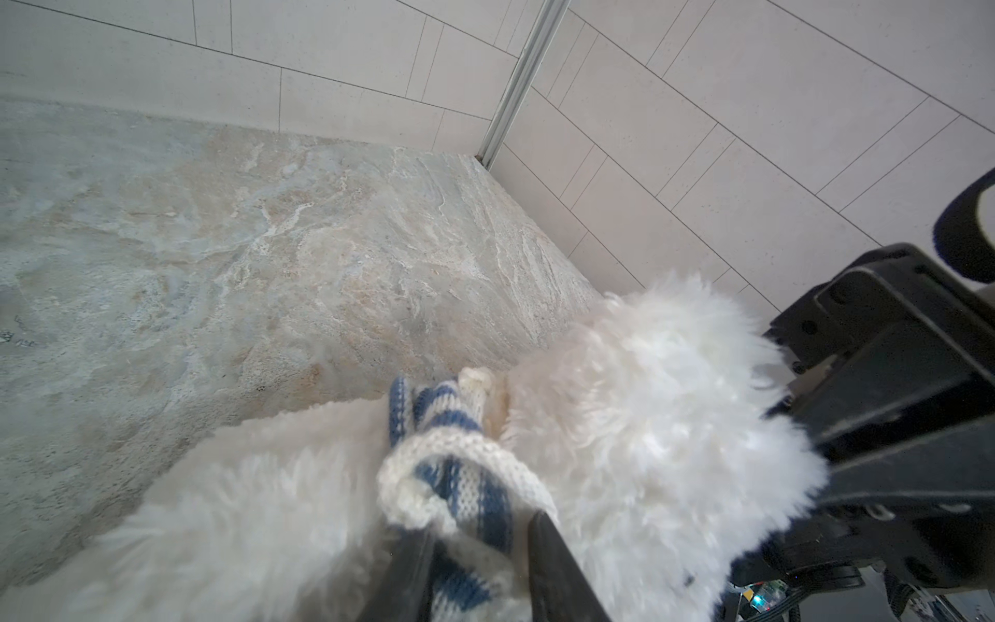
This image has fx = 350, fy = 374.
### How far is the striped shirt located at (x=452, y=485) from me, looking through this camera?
85 mm

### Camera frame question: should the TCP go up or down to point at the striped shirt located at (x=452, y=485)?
Up

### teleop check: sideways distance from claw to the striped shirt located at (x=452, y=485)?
Left 6 mm

